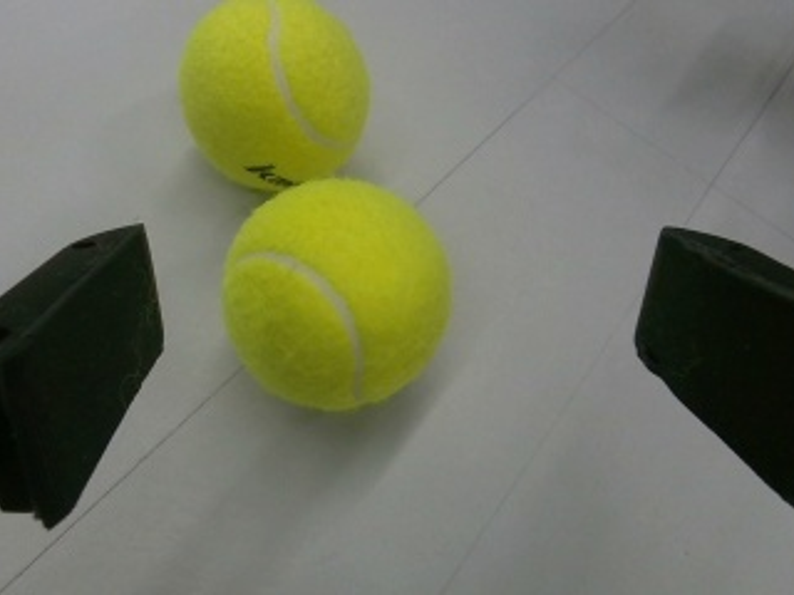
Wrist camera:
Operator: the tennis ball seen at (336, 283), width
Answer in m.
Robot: The tennis ball seen at (336, 283): about 0.060m.
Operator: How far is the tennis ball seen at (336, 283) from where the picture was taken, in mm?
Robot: The tennis ball seen at (336, 283) sits about 129mm away.
